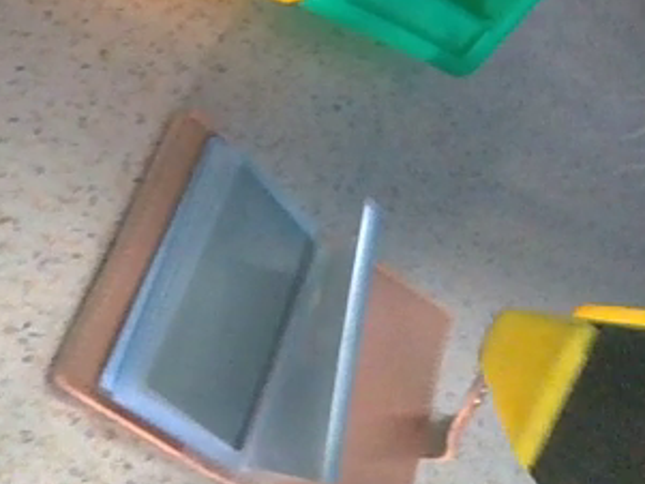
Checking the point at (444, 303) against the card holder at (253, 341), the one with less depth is the card holder at (253, 341).
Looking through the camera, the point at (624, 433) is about 177 millimetres away.
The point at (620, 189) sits 621 millimetres from the camera.
